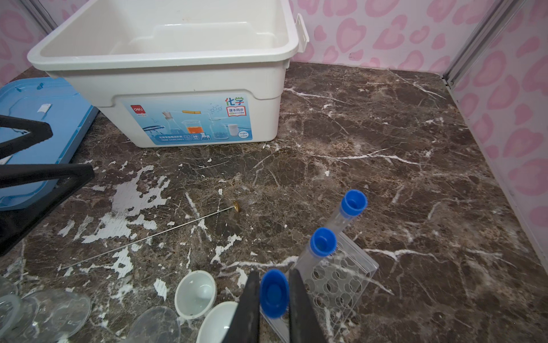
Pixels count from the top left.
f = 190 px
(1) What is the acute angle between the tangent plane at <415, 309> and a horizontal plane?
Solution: 0 degrees
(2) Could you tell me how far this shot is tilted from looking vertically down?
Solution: 34 degrees
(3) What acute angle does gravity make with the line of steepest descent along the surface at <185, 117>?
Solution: 5 degrees
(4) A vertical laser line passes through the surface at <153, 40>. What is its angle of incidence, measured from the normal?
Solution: 74 degrees
